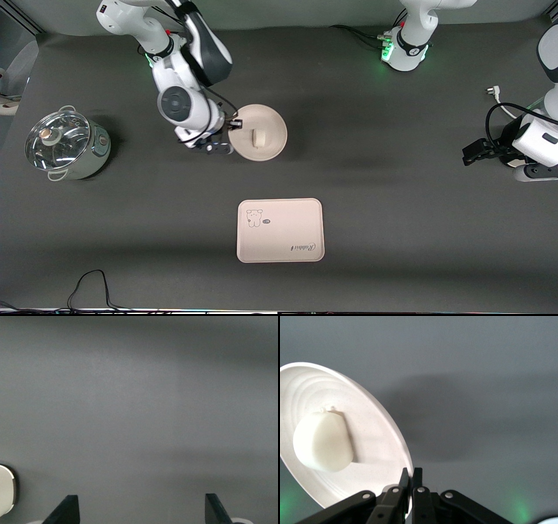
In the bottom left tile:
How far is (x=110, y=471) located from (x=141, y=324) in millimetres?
380

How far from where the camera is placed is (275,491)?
1.773 ft

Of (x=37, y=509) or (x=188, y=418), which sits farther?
(x=37, y=509)

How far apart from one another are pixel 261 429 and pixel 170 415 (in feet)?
0.787

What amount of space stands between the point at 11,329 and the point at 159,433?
44.8 centimetres

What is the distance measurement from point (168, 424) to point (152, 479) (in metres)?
0.152

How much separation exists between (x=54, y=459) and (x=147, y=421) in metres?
0.264

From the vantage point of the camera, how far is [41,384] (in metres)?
0.569

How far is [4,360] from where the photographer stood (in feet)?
1.876

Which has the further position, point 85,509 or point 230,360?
point 85,509

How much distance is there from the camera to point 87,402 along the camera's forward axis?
56.3 cm

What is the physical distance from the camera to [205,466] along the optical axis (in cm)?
55.1

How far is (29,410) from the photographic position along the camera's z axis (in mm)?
577

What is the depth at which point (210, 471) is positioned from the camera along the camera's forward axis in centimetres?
55.1

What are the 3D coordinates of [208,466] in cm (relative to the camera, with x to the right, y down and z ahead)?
(18.1, 12.3, 55.1)

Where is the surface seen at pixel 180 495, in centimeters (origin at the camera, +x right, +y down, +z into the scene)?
(10.9, 20.2, 56.3)

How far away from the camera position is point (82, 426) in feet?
1.868

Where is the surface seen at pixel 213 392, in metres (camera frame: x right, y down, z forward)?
(0.188, -0.070, 0.535)

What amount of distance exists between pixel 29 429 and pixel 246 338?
1.957 ft

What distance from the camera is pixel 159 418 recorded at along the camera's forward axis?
0.552 m

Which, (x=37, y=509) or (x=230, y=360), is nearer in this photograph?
(x=230, y=360)
